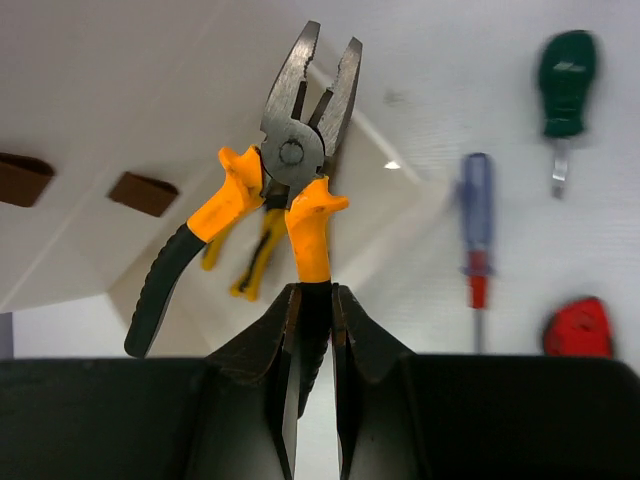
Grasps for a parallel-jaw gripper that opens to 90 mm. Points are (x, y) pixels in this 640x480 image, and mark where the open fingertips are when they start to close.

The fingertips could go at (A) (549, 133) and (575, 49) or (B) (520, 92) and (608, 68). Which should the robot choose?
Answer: B

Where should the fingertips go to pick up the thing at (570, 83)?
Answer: [[516, 97], [612, 86]]

